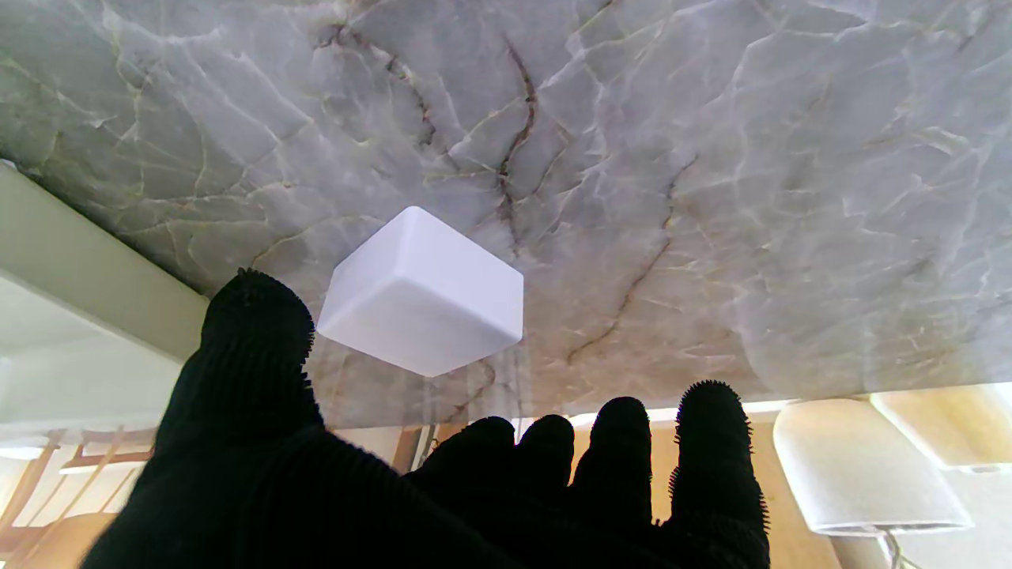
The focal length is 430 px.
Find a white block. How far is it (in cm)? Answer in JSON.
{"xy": [423, 292], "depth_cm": 14.3}
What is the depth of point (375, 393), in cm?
29.2
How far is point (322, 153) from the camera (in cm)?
13.3
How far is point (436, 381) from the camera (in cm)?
27.4
